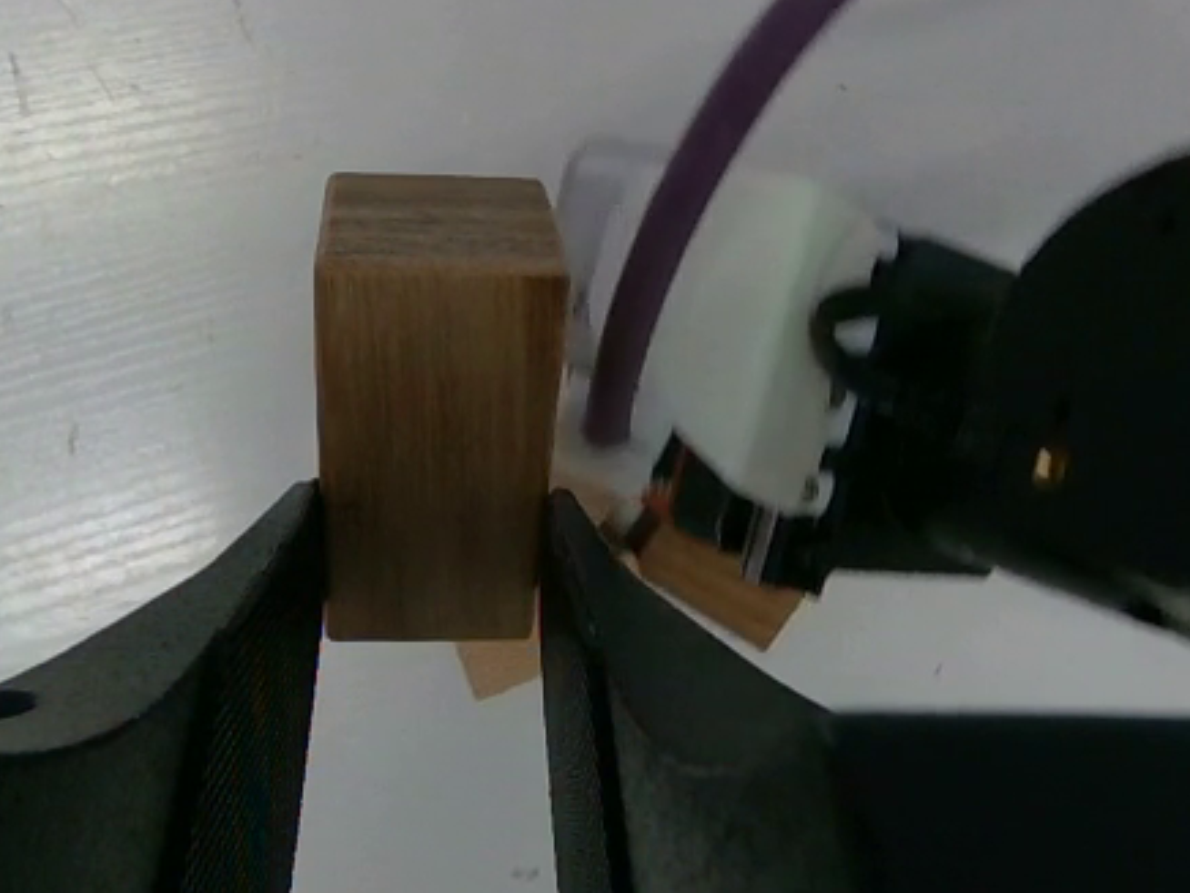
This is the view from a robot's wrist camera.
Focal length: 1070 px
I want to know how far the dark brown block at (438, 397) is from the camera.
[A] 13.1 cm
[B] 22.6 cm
[A]
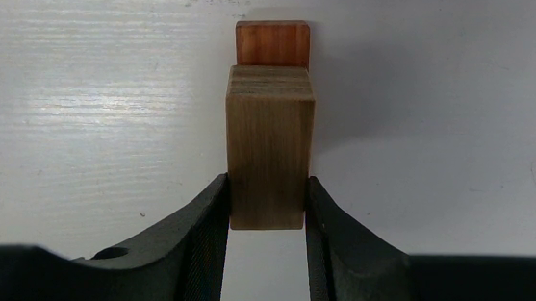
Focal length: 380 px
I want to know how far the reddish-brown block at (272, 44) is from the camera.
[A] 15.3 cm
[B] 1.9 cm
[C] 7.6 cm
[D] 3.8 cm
[A]
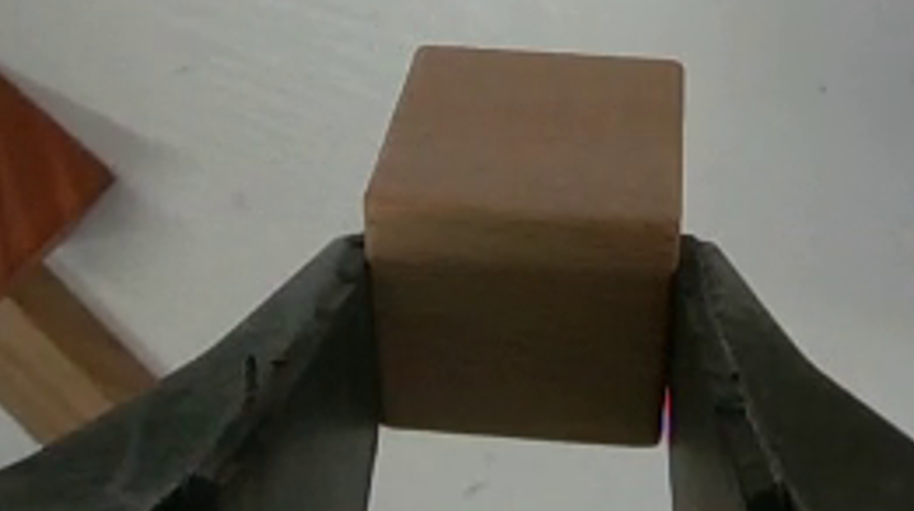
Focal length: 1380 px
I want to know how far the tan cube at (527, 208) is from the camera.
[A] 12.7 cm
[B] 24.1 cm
[A]
